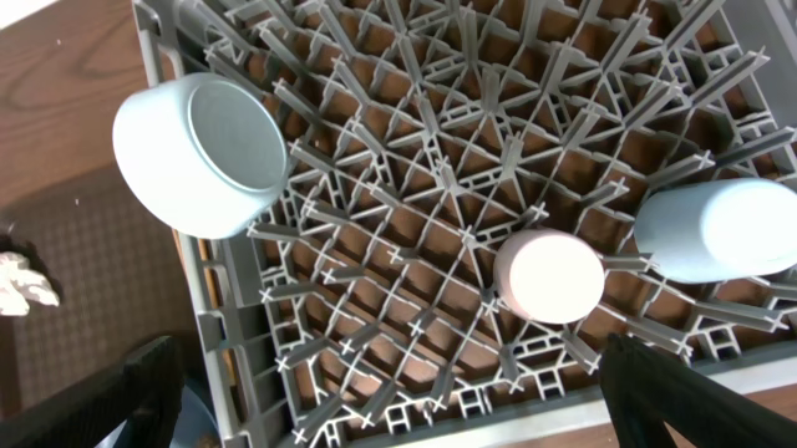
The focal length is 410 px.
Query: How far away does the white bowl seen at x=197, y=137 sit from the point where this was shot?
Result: about 9.6 in
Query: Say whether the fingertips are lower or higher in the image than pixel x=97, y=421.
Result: higher
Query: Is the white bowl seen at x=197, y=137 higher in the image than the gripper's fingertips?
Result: yes
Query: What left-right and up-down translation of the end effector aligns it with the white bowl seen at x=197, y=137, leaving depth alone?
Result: left: 4.7 in / up: 0.7 in
